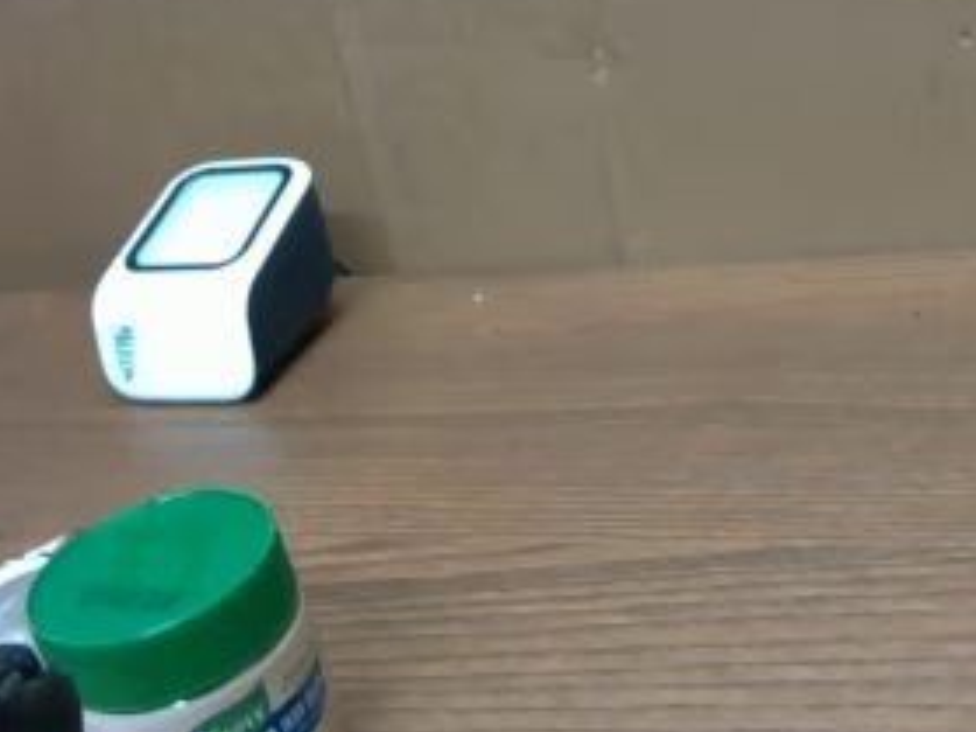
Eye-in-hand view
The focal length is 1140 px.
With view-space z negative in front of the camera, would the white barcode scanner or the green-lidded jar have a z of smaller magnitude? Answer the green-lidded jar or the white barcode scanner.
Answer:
the green-lidded jar
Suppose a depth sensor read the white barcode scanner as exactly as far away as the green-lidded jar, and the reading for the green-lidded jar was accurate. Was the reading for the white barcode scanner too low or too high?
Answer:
too low
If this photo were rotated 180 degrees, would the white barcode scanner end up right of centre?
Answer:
yes
